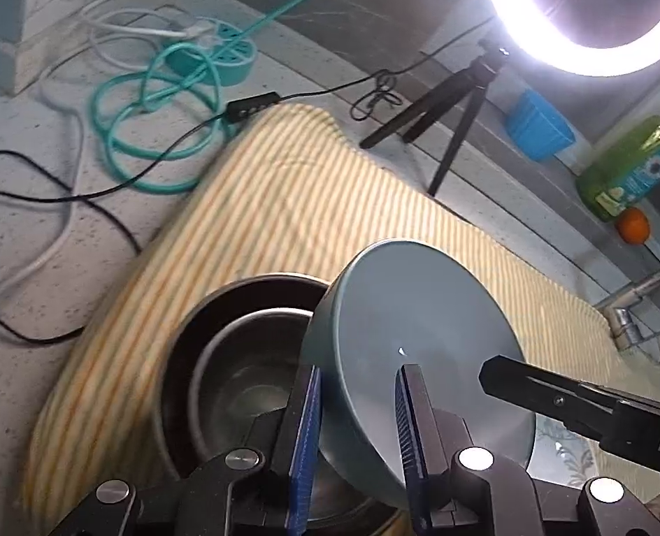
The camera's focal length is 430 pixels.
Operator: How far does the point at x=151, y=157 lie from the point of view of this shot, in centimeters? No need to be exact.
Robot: about 35 centimeters
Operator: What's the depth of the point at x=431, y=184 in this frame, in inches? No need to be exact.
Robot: about 21 inches
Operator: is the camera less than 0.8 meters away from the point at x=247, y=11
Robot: yep
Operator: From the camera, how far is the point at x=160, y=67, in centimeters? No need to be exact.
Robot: about 41 centimeters
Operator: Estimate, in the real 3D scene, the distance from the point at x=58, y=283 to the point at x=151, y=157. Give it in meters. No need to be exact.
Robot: about 0.14 meters
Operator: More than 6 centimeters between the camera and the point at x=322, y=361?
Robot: yep
